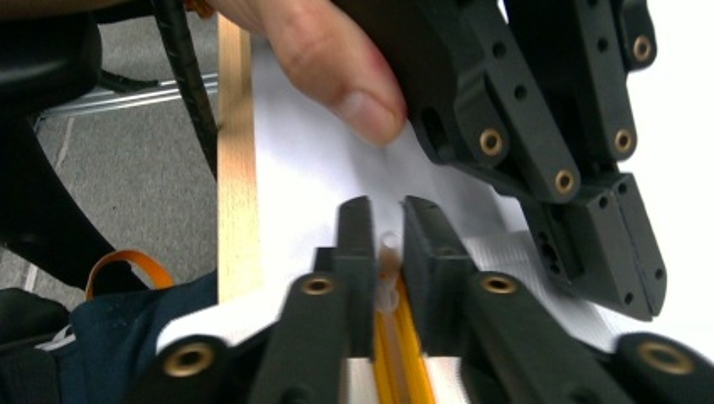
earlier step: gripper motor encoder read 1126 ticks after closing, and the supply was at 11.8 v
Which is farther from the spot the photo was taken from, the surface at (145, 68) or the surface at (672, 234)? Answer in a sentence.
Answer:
Checking the surface at (145, 68) against the surface at (672, 234), the farther from the camera turns out to be the surface at (145, 68).
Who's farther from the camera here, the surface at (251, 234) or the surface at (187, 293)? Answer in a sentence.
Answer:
Measured from the camera, the farther of the surface at (251, 234) and the surface at (187, 293) is the surface at (187, 293).
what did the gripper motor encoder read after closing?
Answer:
1126 ticks
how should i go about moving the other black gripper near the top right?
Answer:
keep your fingers clear of its hinged joints so they don't get pinched.
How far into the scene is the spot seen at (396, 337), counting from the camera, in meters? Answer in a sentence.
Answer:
Looking through the camera, the spot seen at (396, 337) is about 0.106 m away.
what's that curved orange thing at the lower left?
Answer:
it looks like an orange strap or loop next to some dark blue fabric.
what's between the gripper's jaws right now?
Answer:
there's a slim yellow thing with a clear, whitish tip at or between the jaws.
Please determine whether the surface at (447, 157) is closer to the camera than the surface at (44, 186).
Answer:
yes
